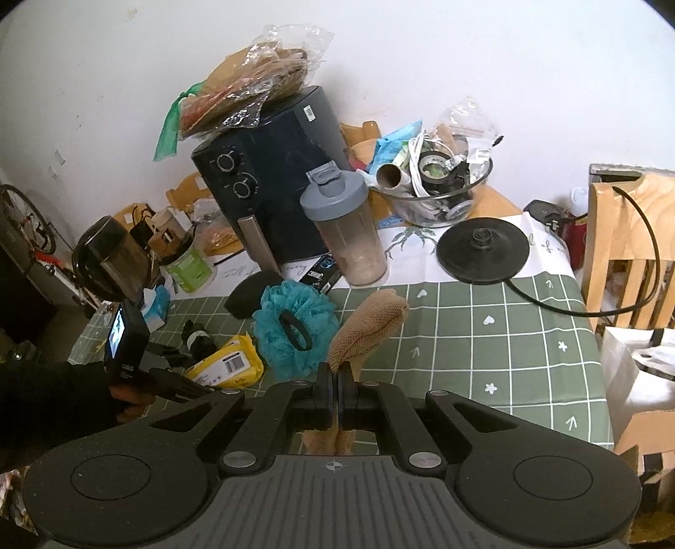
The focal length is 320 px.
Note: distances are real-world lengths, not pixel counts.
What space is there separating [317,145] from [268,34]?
0.655 feet

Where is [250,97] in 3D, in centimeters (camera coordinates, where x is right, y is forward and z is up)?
(-11.5, 36.7, 26.8)

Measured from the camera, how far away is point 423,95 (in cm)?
58.6

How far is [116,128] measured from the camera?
0.866m

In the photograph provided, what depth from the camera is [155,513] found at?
0.132ft

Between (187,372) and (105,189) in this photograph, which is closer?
(187,372)

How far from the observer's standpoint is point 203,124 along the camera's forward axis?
0.379 metres

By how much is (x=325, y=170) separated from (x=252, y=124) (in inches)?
5.33

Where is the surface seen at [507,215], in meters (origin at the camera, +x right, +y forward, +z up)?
(0.298, 0.474, 0.132)

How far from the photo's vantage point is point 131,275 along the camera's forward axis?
2.273ft

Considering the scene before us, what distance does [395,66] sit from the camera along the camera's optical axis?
1.815 ft

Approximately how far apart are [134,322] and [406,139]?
462 mm

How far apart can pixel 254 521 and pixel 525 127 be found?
794mm

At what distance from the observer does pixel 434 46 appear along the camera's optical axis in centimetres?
49.2

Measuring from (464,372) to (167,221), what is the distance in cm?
61.0

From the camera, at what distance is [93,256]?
0.601 metres

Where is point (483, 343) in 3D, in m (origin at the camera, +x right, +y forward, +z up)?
(0.179, 0.345, -0.061)

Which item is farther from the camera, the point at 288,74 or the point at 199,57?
the point at 199,57

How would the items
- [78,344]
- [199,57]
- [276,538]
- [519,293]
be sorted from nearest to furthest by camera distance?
1. [276,538]
2. [519,293]
3. [199,57]
4. [78,344]

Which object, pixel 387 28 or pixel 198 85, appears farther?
pixel 387 28

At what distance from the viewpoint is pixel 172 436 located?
0.215 ft

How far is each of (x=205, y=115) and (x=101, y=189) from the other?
123.9 centimetres

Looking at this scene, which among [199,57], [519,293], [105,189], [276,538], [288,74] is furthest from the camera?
[105,189]
